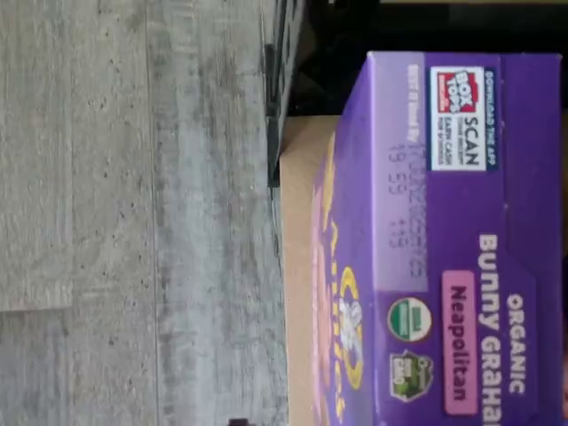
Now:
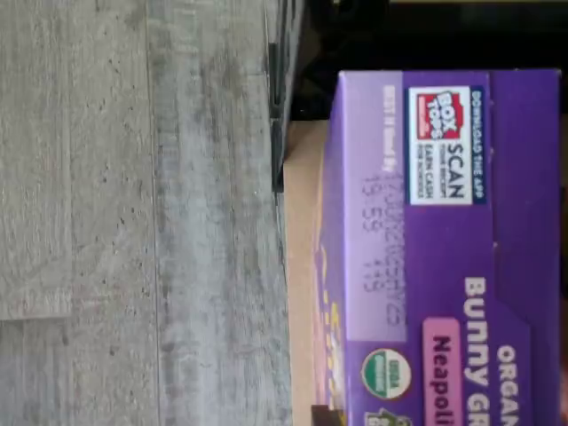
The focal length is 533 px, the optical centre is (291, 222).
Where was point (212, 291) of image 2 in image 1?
[209, 283]
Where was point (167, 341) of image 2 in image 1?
[165, 331]
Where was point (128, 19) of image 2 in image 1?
[129, 22]
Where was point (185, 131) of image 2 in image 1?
[183, 129]
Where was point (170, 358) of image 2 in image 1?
[168, 347]
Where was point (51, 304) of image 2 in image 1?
[51, 296]
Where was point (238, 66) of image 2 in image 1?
[235, 66]
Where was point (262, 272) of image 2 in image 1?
[258, 264]
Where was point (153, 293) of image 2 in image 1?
[152, 284]
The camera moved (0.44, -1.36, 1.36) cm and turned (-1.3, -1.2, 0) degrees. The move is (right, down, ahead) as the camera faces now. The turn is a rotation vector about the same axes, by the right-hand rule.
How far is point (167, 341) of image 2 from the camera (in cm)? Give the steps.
In image 1: (165, 331)
Lens distortion: small
With the camera's turn undone = (165, 331) rotated by (1.3, 1.2, 0) degrees = (177, 318)
Disparity in y = 318 - 341 = -23 px
Pixels from centre = 318 - 222 = 96 px
Depth = (focal length × move down - pixels from centre × move ahead) / disparity = (533 × (-1.36) - 96 × 1.36) / (-23) = (-724.88 - 130.56) / (-23) = -855.44 / (-23) = 37.2 cm
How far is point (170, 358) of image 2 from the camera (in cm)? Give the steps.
In image 1: (168, 347)
Lens distortion: small
With the camera's turn undone = (168, 347) rotated by (1.3, 1.2, 0) degrees = (180, 334)
Disparity in y = 334 - 358 = -24 px
Pixels from centre = 334 - 222 = 112 px
Depth = (focal length × move down - pixels from centre × move ahead) / disparity = (533 × (-1.36) - 112 × 1.36) / (-24) = (-724.88 - 152.32) / (-24) = -877.2 / (-24) = 36.6 cm
